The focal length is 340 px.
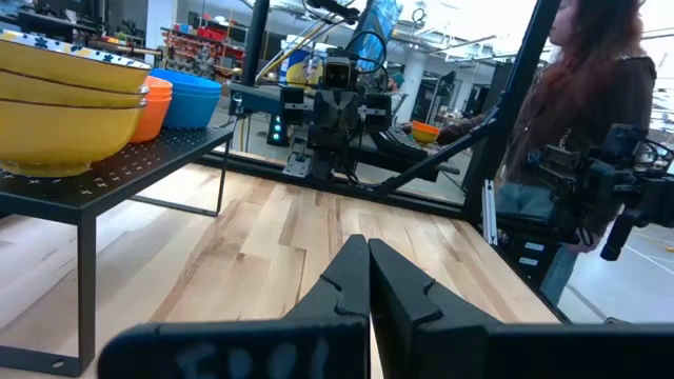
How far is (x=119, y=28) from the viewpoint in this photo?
3.79 m

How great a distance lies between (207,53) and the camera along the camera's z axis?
138.79 inches

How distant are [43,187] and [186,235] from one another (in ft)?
0.55

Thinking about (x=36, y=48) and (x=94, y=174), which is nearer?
(x=36, y=48)

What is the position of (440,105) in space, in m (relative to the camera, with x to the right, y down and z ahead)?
(1.058, -0.912, 3.570)

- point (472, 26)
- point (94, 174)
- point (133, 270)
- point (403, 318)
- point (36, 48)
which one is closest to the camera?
point (403, 318)

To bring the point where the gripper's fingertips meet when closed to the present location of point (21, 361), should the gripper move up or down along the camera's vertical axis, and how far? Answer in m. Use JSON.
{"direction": "down", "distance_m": 0.089}

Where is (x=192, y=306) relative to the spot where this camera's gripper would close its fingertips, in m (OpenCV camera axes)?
(-0.135, 0.077, 0.176)

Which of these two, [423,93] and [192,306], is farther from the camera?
[423,93]

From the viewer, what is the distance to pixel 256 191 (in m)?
0.54

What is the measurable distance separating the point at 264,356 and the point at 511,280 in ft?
1.71

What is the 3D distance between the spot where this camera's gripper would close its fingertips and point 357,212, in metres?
0.46

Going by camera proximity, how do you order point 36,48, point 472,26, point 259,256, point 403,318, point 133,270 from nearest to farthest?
1. point 403,318
2. point 36,48
3. point 133,270
4. point 259,256
5. point 472,26

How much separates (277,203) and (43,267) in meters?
0.28

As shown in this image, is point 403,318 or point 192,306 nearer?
point 403,318

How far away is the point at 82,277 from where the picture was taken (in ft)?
0.74

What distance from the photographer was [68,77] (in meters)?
0.20

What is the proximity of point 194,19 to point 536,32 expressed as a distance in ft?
12.75

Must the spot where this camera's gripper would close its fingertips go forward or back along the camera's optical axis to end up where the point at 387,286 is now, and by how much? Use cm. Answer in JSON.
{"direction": "back", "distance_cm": 3.3}

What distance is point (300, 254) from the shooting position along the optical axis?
40.5cm

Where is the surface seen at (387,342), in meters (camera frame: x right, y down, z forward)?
(0.011, 0.034, 0.078)

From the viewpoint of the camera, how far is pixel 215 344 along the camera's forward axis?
3.5cm

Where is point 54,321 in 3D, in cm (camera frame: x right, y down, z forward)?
(-20.7, 9.4, 24.4)

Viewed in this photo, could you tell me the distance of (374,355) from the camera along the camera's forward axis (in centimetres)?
26.8

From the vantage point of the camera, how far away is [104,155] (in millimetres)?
257

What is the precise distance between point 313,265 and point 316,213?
143 millimetres

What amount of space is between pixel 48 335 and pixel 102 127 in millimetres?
149
